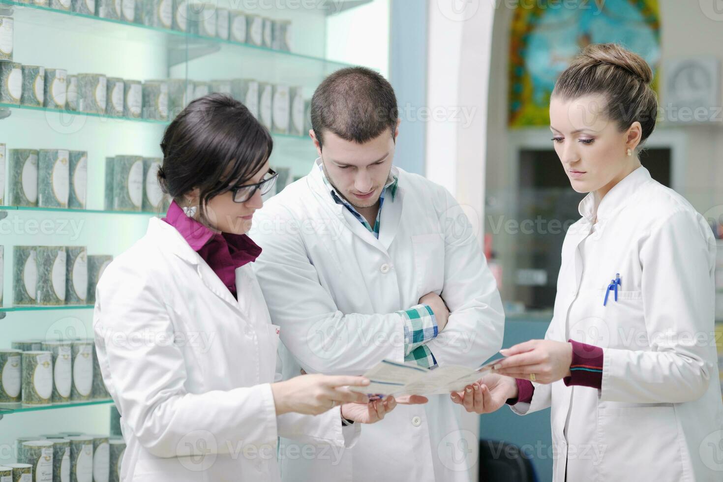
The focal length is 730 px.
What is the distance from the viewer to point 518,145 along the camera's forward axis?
7770mm

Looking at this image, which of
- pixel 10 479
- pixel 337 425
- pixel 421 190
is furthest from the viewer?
pixel 10 479

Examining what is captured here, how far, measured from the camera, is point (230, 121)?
1.42 metres

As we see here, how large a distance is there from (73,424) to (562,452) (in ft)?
6.37

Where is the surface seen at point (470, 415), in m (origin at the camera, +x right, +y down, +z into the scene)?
(0.45, 0.72, 3.02)

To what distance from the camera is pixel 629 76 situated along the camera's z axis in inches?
64.4

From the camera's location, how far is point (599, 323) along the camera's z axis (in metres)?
1.59

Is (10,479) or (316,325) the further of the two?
(10,479)

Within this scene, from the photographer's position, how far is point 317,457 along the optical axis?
5.68 feet

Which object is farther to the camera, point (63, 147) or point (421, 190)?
point (63, 147)

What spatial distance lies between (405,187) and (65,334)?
157cm

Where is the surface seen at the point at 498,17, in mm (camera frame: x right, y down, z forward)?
(1462, -2380, 7789)

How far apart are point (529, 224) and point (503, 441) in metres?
4.48

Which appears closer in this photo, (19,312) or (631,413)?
(631,413)

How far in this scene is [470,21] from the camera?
122 inches

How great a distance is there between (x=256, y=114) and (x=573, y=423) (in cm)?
206

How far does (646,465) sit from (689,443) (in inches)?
3.9

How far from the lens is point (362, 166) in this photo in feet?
5.47

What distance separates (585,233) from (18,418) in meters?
2.07

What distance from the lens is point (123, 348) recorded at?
129cm

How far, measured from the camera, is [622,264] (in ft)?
5.09

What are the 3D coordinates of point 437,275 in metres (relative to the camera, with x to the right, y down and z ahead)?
(0.19, 0.08, 1.81)

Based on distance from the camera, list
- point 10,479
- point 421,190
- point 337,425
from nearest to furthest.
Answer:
point 337,425 → point 421,190 → point 10,479
